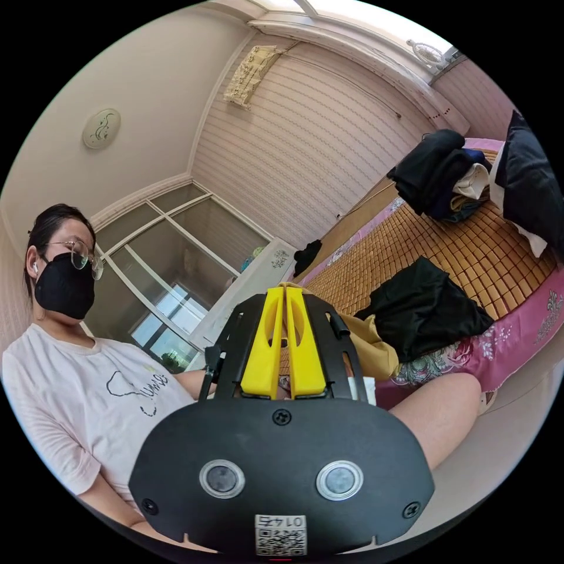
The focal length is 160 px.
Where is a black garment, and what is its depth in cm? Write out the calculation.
Pixel: (304, 257)
Endpoints: (295, 265), (320, 240)
Size in pixels = √((320 − 295)² + (265 − 240)²) = 35 px
Real size ≈ 40.6 cm
Depth = focal length × real size ÷ size in pixels = 160 × 40.6 ÷ 35 = 185.6 cm
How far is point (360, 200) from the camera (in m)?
1.54
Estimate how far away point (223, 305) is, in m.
1.49
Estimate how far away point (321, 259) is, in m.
1.39
